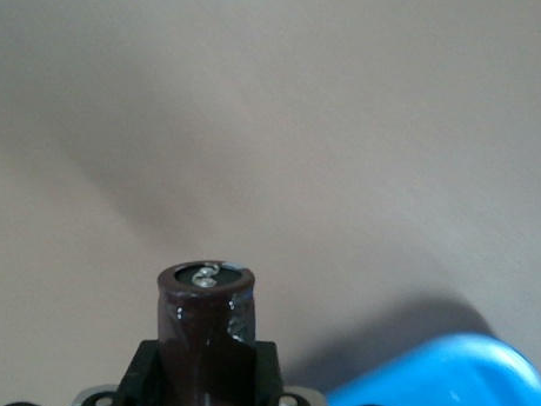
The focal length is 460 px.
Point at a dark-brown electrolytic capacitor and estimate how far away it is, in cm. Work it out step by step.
Location: (206, 306)
Edges: (164, 367), (253, 367)
Apparent span = 253 - 164 = 89 px
True span ≈ 2.7 cm
Distance = focal length · true span / apparent span = 460 · 2.7 / 89 = 14.0 cm
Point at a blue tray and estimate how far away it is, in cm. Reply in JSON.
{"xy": [465, 388], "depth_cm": 26.3}
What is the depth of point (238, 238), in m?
0.266
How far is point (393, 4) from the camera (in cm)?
22.9
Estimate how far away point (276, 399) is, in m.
0.119
